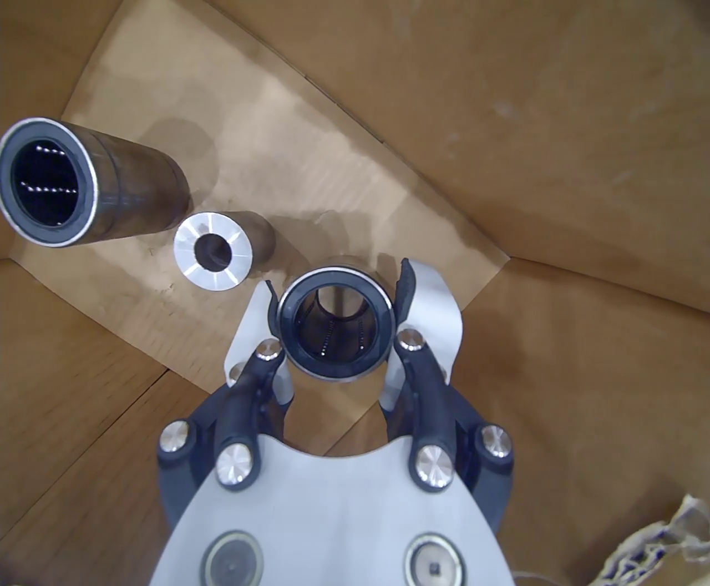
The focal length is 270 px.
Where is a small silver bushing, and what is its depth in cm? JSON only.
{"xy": [212, 259], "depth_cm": 13.3}
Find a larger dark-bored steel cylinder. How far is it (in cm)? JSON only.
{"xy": [83, 183], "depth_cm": 9.6}
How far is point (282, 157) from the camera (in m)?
0.16
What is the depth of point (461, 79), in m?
0.07
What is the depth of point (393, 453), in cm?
6.1
